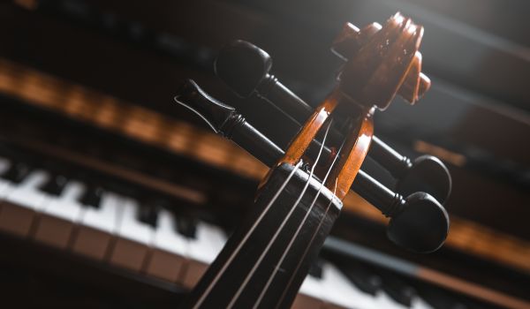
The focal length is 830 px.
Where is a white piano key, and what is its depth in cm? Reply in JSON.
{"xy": [168, 250], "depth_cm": 43.0}
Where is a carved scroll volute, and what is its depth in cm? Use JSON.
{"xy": [382, 62], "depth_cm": 32.6}
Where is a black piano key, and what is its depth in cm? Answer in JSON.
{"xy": [363, 278], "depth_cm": 49.5}
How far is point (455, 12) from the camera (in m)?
0.515
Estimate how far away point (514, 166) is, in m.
0.506
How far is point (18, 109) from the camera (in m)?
0.471
